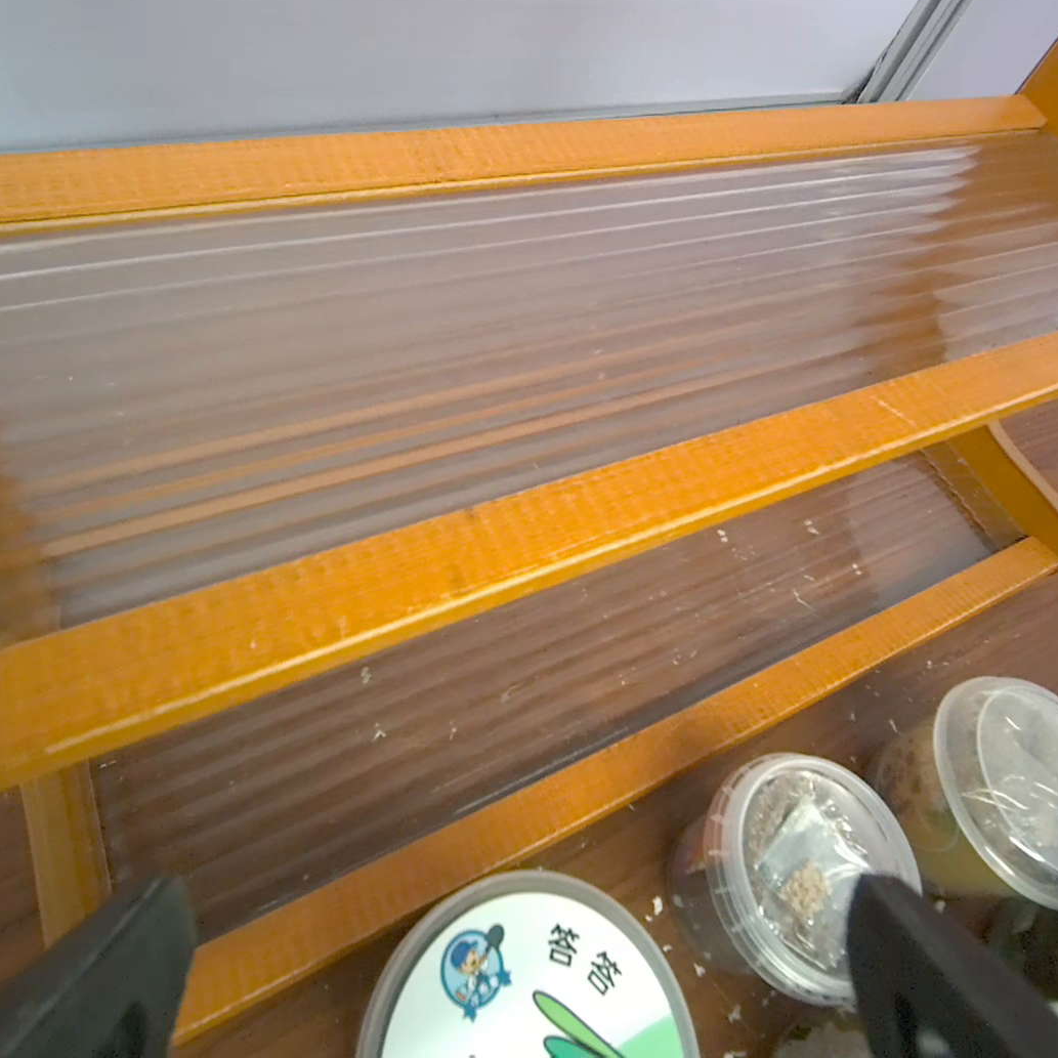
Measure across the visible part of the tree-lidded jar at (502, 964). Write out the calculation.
Actual span ≈ 7.2 cm
Edges: (387, 964), (668, 964)
Span in pixels = 668 - 387 = 281 px
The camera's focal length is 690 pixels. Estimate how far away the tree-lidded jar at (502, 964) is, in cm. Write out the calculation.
Distance = focal length * actual span / span in pixels = 690 * 7.2 / 281 = 17.7 cm
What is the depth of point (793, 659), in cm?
31.9
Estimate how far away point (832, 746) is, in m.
0.32
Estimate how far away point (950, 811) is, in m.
0.26
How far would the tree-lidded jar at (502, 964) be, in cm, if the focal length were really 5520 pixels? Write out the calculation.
Distance = focal length * actual span / span in pixels = 5520 * 7.2 / 281 = 141.4 cm
